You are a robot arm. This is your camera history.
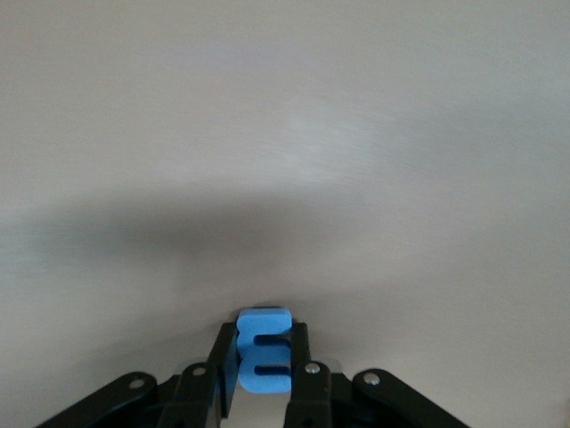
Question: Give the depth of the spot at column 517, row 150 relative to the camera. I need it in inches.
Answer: 6.6 in

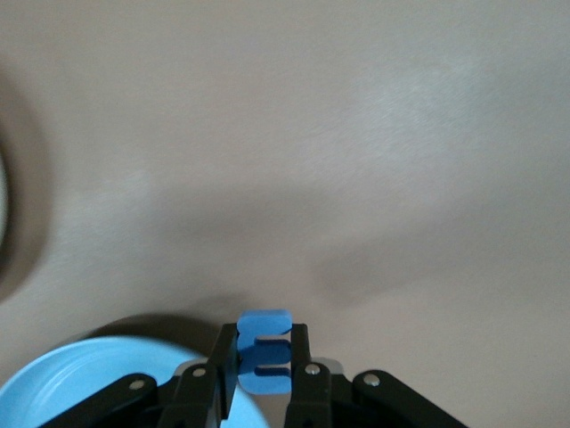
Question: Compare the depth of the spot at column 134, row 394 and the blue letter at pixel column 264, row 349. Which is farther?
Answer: the blue letter at pixel column 264, row 349

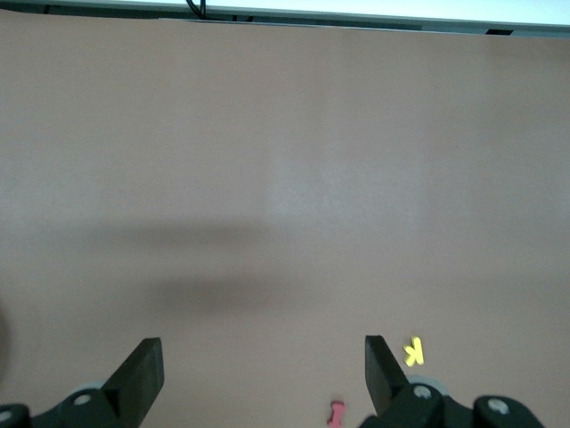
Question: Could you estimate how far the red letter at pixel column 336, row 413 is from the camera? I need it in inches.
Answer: 16.5 in

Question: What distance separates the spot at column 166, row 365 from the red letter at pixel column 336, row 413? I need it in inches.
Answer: 8.5 in

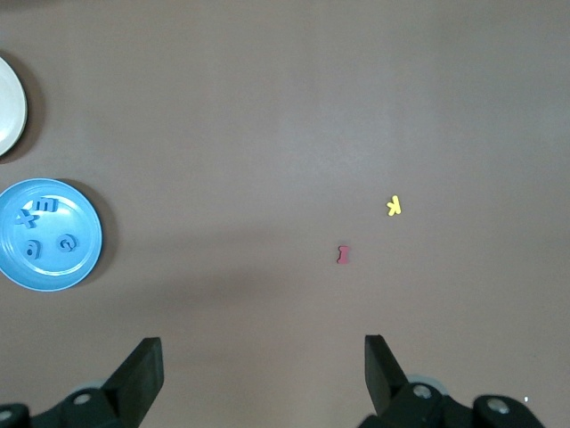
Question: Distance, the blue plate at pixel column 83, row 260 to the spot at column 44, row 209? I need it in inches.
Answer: 4.5 in

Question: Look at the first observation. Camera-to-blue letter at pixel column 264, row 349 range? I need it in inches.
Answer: 5.8 in

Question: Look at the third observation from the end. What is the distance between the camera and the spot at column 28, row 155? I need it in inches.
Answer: 8.7 in

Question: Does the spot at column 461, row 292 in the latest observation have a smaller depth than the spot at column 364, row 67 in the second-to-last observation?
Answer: nope

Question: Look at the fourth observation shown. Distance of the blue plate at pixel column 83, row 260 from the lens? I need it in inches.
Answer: 24.1 in

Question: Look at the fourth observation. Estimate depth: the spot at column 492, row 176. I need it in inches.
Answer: 24.5 in

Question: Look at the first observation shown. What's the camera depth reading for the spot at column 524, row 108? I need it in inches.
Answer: 6.6 in

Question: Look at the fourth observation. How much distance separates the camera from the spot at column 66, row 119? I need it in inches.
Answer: 23.6 in

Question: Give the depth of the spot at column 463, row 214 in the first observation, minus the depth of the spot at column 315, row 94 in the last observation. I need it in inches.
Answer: -17.2 in

